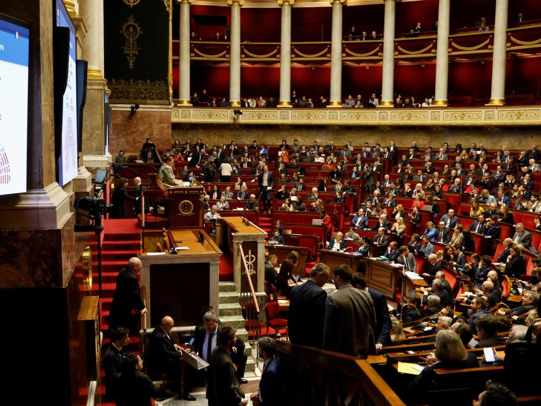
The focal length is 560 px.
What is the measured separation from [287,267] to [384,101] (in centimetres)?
1699

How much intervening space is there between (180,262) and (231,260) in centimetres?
293

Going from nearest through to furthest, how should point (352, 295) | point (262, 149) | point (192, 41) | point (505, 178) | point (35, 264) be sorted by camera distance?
1. point (35, 264)
2. point (352, 295)
3. point (505, 178)
4. point (262, 149)
5. point (192, 41)

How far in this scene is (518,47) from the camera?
24.8 m

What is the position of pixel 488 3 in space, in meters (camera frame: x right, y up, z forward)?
(10.90, 10.01, 28.34)

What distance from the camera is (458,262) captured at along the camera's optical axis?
1211 cm

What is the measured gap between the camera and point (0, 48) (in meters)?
2.95

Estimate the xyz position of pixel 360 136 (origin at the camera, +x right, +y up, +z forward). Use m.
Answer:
(4.36, 3.21, 27.19)

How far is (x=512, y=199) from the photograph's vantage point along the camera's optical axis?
15.9 meters

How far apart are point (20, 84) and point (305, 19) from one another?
98.9 feet

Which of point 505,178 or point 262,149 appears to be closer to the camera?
point 505,178

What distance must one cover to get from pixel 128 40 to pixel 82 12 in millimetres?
16040

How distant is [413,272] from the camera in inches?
487

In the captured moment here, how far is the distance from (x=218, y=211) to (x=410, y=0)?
19081mm

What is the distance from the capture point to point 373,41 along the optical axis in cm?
2803

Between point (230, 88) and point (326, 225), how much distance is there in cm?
1413

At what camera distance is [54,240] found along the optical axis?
10.7 ft

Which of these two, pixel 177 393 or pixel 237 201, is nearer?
pixel 177 393

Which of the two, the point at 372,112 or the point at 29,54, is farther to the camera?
the point at 372,112

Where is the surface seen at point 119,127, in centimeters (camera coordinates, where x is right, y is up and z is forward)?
(-688, 341, 2494)

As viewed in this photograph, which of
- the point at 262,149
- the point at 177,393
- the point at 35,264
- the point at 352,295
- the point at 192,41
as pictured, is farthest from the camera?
the point at 192,41

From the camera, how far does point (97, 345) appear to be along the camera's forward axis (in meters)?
5.20

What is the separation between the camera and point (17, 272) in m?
3.23
